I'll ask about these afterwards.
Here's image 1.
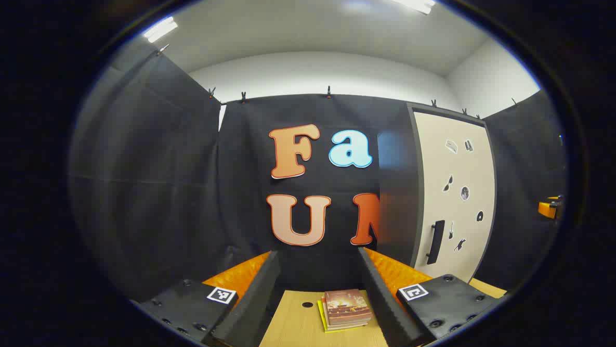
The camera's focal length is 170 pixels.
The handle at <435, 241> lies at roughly 28.9 centimeters from the camera.
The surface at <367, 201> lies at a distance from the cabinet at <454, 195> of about 52.0 centimeters.
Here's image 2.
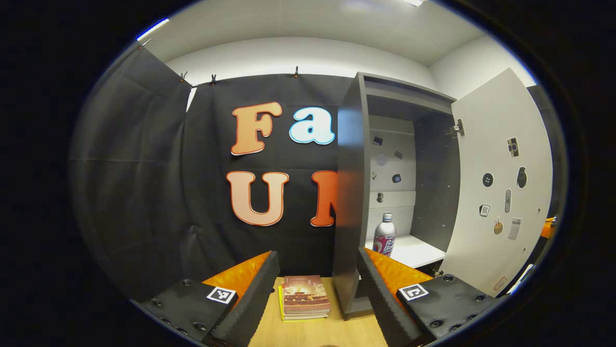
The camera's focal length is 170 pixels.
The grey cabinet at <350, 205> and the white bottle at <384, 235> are 14.6 centimeters apart.
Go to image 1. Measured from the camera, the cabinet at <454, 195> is 31.3 centimeters away.
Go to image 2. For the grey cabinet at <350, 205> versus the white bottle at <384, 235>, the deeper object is the grey cabinet.
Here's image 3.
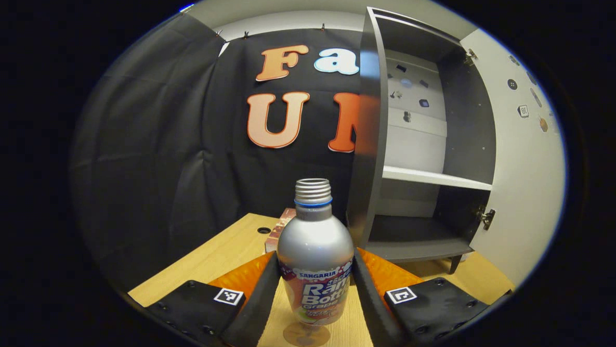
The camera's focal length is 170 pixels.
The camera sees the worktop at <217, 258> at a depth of 38.3 centimeters.
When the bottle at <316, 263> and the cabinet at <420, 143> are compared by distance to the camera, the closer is the bottle.
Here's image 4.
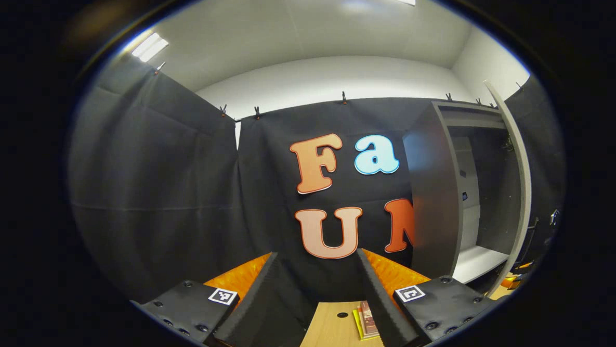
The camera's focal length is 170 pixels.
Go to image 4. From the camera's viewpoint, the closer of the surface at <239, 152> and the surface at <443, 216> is the surface at <443, 216>.
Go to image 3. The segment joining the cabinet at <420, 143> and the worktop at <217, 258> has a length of 82.7 centimeters.
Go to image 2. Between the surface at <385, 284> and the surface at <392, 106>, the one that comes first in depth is the surface at <385, 284>.
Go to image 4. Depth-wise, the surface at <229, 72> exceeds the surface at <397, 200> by 92.0 centimeters.
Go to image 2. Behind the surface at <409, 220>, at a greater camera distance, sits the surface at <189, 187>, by 11.5 centimeters.
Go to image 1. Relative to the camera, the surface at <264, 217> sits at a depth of 89.3 centimeters.
